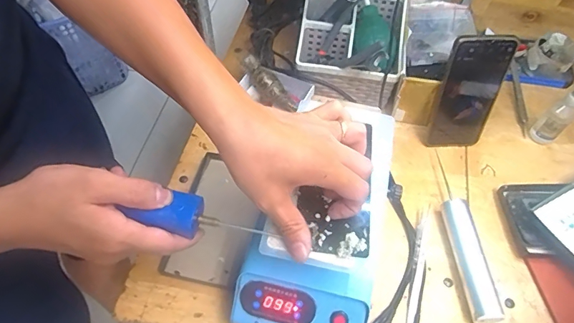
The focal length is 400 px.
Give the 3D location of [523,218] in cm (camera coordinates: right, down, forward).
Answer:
(29.6, 7.1, 50.1)

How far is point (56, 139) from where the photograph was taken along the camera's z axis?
0.561 m

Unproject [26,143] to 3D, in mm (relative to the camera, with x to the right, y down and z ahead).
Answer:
(-323, -22, 507)

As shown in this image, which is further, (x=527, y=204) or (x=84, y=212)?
(x=527, y=204)

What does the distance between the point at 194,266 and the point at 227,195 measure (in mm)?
106

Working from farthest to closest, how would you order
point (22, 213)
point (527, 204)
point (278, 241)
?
1. point (527, 204)
2. point (278, 241)
3. point (22, 213)

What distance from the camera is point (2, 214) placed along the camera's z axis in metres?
0.296

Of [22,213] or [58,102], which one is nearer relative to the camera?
[22,213]

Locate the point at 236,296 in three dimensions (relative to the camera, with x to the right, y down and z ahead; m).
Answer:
(-0.050, 0.135, 0.406)

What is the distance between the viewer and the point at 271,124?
0.337 meters

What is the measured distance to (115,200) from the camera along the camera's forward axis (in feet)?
1.042

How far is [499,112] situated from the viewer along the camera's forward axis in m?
0.622

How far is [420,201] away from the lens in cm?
53.1

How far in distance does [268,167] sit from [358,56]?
0.282 meters

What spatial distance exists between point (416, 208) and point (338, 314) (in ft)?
0.652

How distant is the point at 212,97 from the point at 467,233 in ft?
1.145

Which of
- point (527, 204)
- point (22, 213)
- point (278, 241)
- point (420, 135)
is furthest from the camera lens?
point (420, 135)

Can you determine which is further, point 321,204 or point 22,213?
point 321,204

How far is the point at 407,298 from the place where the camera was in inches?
18.23

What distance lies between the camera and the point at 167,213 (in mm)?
347

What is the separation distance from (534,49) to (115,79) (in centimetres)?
136.6

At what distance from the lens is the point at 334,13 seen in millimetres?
568

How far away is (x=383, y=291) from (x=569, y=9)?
0.541 metres
